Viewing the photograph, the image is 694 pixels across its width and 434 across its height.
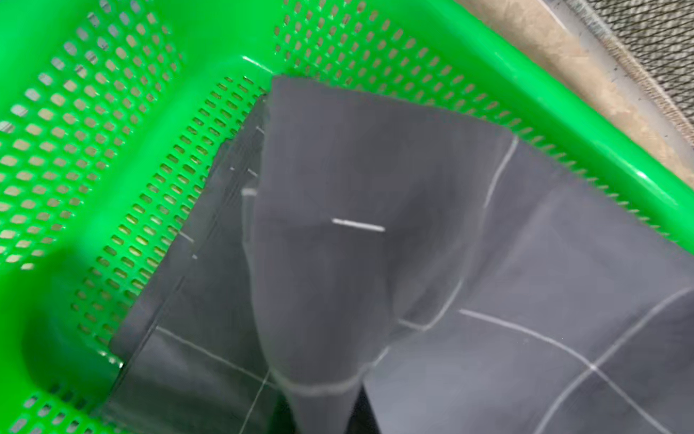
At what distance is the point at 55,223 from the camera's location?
0.563 feet

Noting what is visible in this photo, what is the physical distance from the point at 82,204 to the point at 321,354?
0.555 feet

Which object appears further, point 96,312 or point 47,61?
point 96,312

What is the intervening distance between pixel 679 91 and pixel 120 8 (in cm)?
31.5

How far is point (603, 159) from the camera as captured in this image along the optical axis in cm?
17.5

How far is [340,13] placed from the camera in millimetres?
166

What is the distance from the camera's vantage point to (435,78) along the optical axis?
0.179 metres

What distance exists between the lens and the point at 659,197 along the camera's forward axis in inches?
7.10

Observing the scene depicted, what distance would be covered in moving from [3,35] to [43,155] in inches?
2.06

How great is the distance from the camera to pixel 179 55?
185 mm

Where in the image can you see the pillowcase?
(467, 227)

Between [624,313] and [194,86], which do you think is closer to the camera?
[624,313]

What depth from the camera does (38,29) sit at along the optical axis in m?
0.112

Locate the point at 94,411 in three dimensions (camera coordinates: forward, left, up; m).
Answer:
(0.178, 0.124, -0.088)

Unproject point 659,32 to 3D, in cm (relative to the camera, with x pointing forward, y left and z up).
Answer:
(20.9, -18.2, 10.2)

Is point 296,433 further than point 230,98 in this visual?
No

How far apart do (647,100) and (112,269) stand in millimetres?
432

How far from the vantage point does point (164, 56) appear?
6.91 inches
